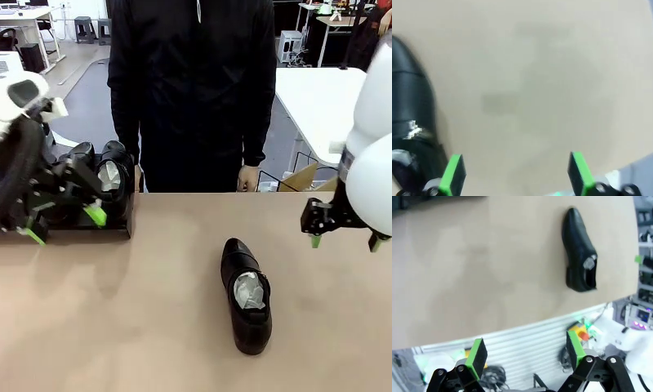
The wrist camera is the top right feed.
The distance between the lens and the lone shoe at pixel (403,103) is 235 mm.
The distance between the lens and pixel (560,99) is 323 mm.
The distance between the lens and pixel (614,156) is 360 mm.
The distance between the lens and pixel (552,33) is 301 mm.
The distance between the lens and pixel (451,87) is 299 mm.
The distance between the lens and pixel (649,188) is 1530 mm.
